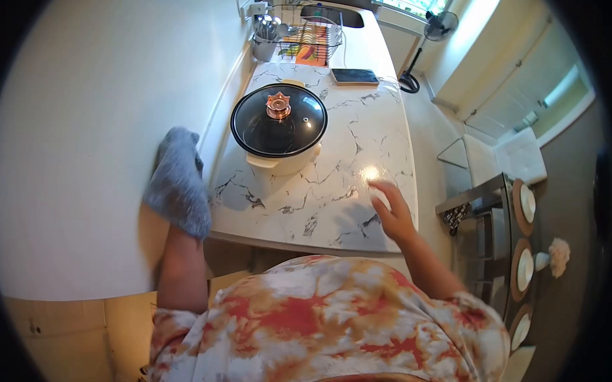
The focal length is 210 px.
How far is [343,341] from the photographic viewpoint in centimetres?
16.3

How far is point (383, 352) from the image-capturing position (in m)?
0.140

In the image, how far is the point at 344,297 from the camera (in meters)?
0.226

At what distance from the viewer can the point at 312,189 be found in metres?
0.489

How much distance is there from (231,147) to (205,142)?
0.244ft

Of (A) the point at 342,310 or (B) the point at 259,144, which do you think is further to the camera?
(B) the point at 259,144

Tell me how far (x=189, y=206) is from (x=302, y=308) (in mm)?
230

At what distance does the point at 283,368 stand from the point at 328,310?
0.285 ft

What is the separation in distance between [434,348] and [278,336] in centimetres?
16.5

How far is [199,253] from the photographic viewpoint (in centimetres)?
31.2

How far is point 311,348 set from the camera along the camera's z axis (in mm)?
159

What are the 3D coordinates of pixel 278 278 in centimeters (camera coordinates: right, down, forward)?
(-3.8, 12.3, 26.9)

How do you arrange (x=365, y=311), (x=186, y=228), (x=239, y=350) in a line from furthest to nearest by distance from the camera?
(x=186, y=228)
(x=365, y=311)
(x=239, y=350)

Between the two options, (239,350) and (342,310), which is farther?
(342,310)

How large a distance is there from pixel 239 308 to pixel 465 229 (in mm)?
2006

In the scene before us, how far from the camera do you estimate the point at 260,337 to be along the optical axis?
172 mm

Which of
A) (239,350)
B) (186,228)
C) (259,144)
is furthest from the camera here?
(259,144)

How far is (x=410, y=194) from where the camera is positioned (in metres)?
0.506

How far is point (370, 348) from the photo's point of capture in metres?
0.148

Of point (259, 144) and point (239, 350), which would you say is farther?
point (259, 144)

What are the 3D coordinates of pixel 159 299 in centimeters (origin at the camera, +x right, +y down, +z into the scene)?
(-25.9, 19.4, 25.6)

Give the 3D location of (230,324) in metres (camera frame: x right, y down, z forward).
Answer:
(-0.085, 0.154, 0.188)

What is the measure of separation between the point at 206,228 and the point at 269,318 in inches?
7.80
